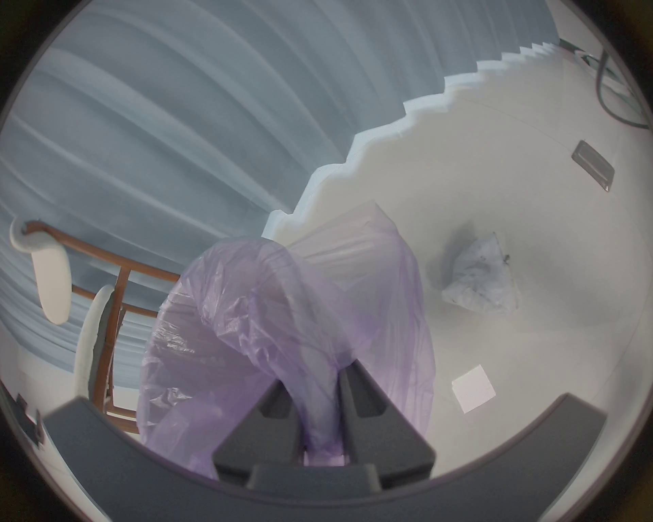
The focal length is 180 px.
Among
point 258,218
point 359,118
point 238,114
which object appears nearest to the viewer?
point 238,114

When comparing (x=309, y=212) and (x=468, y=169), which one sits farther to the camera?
(x=309, y=212)

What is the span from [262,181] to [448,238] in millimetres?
441

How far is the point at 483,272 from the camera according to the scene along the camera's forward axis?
0.182m

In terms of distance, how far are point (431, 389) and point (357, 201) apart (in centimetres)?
42.1

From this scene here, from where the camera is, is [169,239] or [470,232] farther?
[169,239]

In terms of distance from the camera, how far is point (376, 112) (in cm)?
39.6

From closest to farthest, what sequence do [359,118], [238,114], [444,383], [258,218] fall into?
[444,383], [238,114], [359,118], [258,218]

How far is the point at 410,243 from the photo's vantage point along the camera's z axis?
31.2 centimetres

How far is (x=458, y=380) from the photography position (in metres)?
0.189

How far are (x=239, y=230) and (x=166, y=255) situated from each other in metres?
0.261

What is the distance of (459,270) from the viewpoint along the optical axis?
0.215 meters

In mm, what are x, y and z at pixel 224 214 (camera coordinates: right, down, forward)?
(-304, -139, 474)

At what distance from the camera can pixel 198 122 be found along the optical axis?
10.23 inches

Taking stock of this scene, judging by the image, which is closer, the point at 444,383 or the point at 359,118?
the point at 444,383

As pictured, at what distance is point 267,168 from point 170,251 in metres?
0.408

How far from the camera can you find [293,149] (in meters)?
0.455

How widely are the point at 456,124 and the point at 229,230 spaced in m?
0.711

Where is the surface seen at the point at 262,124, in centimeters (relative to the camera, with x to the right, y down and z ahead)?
(-16.8, -35.9, 37.3)

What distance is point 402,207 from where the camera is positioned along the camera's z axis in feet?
1.139

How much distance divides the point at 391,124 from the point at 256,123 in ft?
1.255

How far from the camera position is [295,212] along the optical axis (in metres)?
0.553

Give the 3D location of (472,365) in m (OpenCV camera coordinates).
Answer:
(0.216, 0.153, 0.185)
